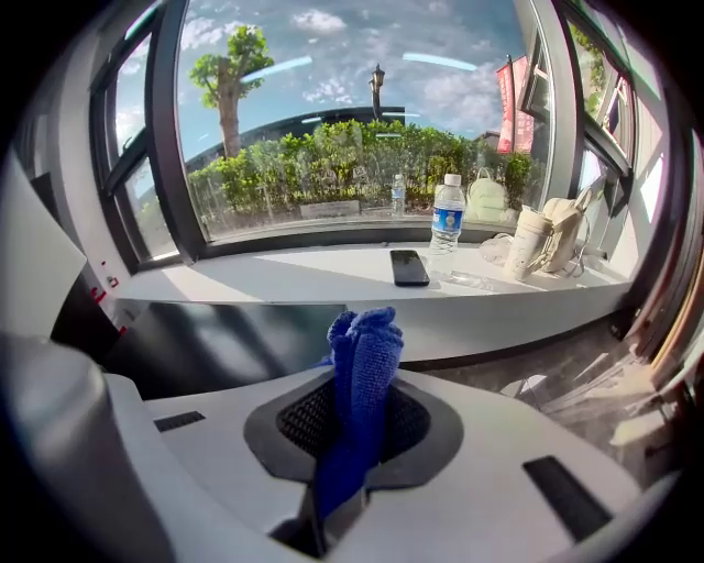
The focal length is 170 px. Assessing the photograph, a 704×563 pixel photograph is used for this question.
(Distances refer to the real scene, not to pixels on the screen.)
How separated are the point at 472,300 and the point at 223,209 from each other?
0.95 m

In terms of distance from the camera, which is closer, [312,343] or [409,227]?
[312,343]

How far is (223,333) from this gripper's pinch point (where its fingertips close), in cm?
15.2

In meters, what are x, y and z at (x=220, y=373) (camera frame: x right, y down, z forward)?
(-0.126, 0.081, 0.117)

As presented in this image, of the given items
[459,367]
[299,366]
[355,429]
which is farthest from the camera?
[459,367]

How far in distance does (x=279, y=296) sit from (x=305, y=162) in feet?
1.57

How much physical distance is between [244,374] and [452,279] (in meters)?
0.42

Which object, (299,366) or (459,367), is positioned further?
(459,367)

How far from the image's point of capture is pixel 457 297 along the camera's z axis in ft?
1.06

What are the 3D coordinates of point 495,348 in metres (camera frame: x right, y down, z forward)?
(0.486, 0.221, 0.467)

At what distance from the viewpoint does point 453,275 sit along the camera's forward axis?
384mm

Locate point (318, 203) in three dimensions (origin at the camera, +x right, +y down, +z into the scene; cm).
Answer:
(-14.8, -30.9, 58.6)

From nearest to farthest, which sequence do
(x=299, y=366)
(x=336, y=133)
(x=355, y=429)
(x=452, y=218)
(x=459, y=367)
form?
(x=355, y=429) < (x=299, y=366) < (x=452, y=218) < (x=336, y=133) < (x=459, y=367)

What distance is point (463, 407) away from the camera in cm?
5.4

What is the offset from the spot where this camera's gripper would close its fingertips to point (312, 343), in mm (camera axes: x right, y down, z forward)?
(-34, 0, 39)

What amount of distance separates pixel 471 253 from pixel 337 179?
0.52 meters

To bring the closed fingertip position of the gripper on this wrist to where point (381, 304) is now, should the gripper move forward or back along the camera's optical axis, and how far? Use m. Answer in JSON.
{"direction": "forward", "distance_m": 0.230}

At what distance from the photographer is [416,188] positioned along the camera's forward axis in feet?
1.78

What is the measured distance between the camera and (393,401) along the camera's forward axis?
78 mm

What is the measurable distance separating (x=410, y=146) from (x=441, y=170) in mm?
141

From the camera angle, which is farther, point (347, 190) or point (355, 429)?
point (347, 190)

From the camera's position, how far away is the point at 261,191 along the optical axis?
0.55 metres

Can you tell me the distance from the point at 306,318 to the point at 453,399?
14.8 centimetres

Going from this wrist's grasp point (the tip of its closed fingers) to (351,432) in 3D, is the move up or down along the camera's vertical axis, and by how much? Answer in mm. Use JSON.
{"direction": "down", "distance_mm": 28}

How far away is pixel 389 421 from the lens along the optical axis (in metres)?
0.08

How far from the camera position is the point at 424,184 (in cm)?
53.1

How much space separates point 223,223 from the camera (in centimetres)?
61.4
